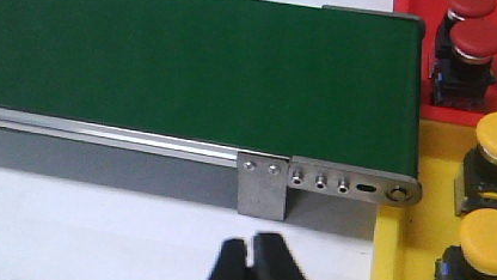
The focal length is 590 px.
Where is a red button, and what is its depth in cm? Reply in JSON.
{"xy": [470, 0], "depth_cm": 44.9}
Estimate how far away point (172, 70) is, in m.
0.410
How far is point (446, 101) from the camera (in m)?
0.455
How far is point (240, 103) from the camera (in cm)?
39.0
